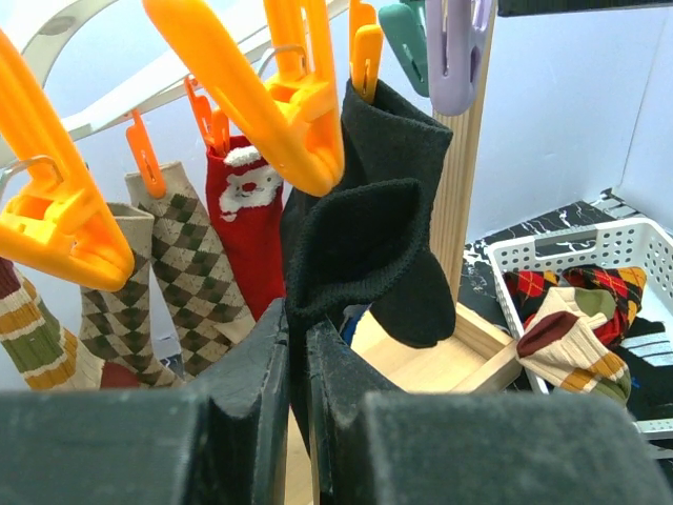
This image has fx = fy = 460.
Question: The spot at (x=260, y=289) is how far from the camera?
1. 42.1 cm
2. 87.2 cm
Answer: 1

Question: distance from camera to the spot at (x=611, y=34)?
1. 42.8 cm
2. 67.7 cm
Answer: 2

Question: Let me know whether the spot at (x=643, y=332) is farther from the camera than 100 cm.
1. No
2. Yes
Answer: 1

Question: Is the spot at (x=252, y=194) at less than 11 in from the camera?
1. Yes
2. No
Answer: 2

